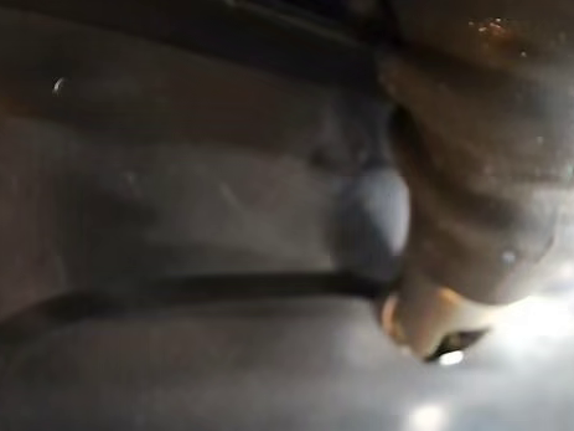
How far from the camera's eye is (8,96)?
0.344ft

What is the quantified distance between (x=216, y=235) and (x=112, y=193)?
1.18 inches

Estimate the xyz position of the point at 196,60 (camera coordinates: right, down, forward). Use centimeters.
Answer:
(-2.3, -4.0, 10.7)

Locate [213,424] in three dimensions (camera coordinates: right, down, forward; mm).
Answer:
(-24, 70, 126)

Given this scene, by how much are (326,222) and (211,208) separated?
0.034 metres

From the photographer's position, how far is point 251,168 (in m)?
0.112

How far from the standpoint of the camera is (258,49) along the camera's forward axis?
0.105 m

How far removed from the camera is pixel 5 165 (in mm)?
107

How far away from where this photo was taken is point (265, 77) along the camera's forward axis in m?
0.108

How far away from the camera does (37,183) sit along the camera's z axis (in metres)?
0.110

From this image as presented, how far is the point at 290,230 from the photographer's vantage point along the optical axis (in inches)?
4.55

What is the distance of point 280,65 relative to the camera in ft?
0.352

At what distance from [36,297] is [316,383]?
87 mm

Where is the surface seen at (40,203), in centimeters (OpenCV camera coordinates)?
(-6.4, -0.3, 11.1)

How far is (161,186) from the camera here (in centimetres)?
11.2

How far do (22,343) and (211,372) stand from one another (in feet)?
0.170

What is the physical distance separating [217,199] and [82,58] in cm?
4.7
